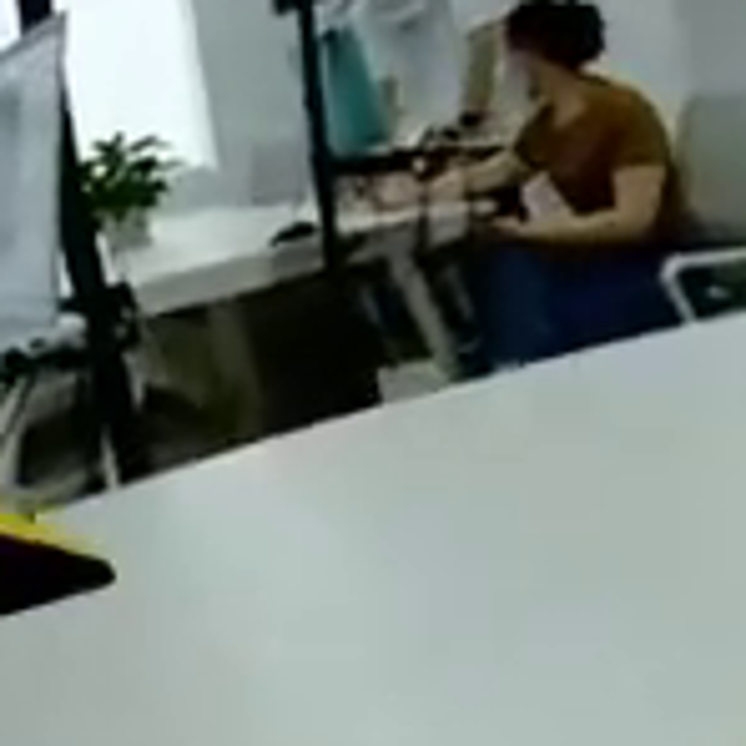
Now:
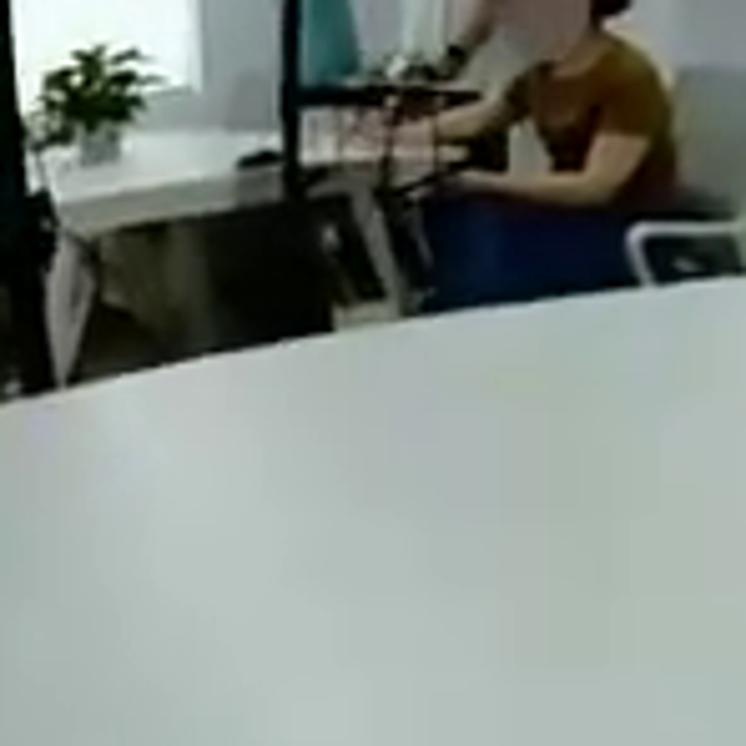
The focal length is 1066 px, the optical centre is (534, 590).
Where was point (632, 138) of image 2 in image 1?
[651, 172]
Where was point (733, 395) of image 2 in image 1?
out of view
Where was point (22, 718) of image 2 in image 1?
out of view
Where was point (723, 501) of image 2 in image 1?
out of view
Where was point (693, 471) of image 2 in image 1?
out of view
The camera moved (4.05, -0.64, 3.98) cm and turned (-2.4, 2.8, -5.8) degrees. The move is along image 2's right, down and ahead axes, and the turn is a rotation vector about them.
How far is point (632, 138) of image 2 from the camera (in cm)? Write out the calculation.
In image 1: (651, 172)
Lens distortion: too large to triangulate
Depth ≈ 189.6 cm
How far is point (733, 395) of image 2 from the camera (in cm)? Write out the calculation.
In image 1: out of view, so can't triangulate
Depth ≈ 66.4 cm
